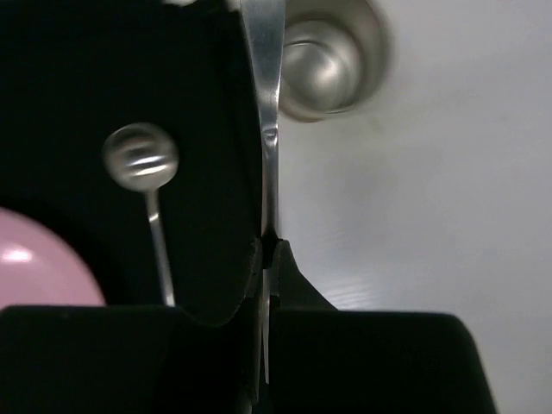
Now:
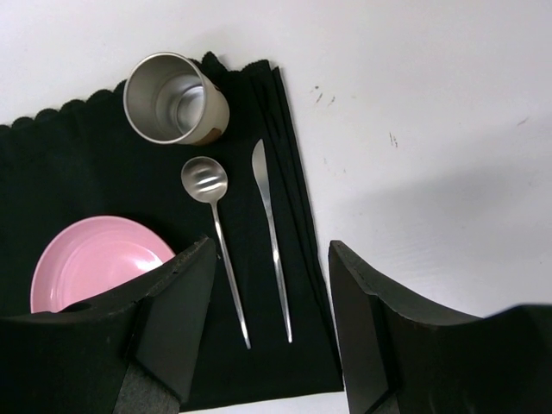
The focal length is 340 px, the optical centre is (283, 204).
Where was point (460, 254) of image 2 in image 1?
[435, 256]
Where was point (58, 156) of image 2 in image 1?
out of view
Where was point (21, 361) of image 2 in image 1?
on the gripper
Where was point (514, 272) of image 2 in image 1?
[482, 274]
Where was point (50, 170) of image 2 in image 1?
out of view
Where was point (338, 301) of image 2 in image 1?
on the gripper
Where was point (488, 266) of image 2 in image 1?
[460, 268]
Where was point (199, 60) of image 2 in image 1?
out of view
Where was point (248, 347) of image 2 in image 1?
hidden
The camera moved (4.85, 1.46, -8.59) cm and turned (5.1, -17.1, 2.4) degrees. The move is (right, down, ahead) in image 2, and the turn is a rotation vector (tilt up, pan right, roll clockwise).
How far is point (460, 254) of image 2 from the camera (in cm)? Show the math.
Same point in image 1: (435, 256)
Lens distortion: small
With the camera's turn undone = (435, 256) rotated by (-5.1, 17.1, -2.4) degrees = (589, 292)
Shift in x = 589 - 460 = 129 px
Pixels from centre = 589 - 283 = 306 px
Depth = (focal length * move right - pixels from centre * move ahead) / shift = (340 * 4.85 - 306 * (-8.59)) / 129 = (1649 - (-2628.54)) / 129 = 4277.54 / 129 = 33.2 cm
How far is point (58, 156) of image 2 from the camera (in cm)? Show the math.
Same point in image 1: out of view, so can't triangulate
Depth by eye ~ 40.3 cm
